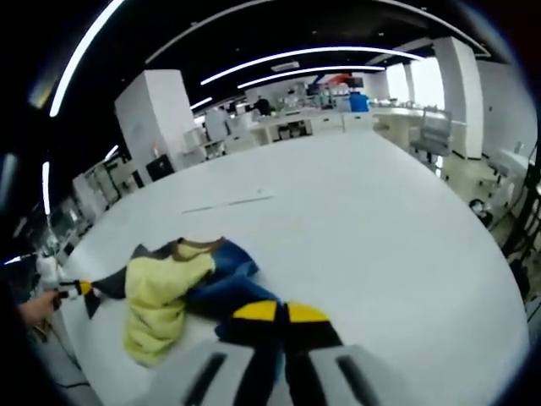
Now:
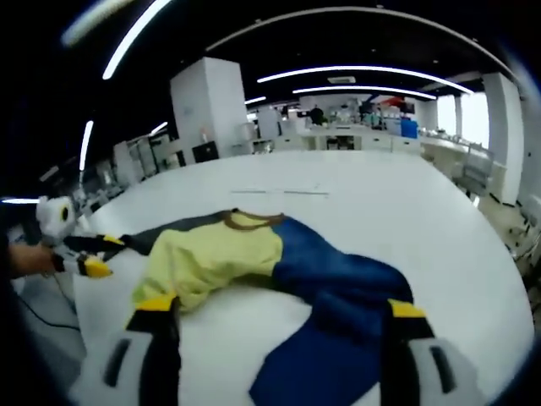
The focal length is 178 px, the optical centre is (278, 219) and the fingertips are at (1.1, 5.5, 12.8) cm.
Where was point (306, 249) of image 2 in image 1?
[237, 271]
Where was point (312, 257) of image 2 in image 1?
[243, 277]
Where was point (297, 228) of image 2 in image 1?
[232, 251]
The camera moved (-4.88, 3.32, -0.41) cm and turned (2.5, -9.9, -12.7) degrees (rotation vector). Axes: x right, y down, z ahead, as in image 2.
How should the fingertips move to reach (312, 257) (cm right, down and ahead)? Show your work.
Match in image 1: (243, 277)
Lens distortion: too large to triangulate
Depth ≈ 23.3 cm
Right of the camera ≈ 4.6 cm
Down from the camera ≈ 5.2 cm
Offset = (right, down, depth) - fingertips = (4.6, 5.2, 23.3) - (1.1, 5.5, 12.8) = (3.5, -0.3, 10.5) cm
Would the fingertips close on that exact spot? no
